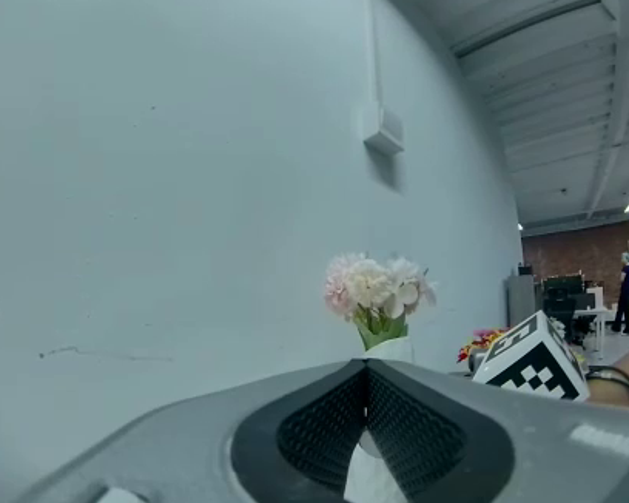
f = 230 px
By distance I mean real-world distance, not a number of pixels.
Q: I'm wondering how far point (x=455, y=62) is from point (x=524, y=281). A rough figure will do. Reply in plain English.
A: Taking depth into account, point (x=524, y=281) and point (x=455, y=62) are 1.50 m apart.
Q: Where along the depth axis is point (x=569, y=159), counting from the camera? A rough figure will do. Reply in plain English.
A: Relative to the camera, point (x=569, y=159) sits at a depth of 1.49 m.
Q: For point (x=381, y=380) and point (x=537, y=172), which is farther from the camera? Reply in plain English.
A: From the camera's viewpoint, the farther of point (x=381, y=380) and point (x=537, y=172) is point (x=537, y=172).
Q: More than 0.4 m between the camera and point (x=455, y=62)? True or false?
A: True
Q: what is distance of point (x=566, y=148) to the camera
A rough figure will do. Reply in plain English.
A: From the viewpoint of this photo, point (x=566, y=148) is 1.41 m away.
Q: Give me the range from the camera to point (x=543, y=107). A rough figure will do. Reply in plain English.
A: The depth of point (x=543, y=107) is 1.18 m.
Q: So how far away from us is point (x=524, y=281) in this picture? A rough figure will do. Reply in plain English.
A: The distance between the lens and point (x=524, y=281) is 0.80 m.
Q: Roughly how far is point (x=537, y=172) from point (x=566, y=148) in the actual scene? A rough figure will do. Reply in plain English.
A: The direct distance between point (x=537, y=172) and point (x=566, y=148) works out to 0.47 m.
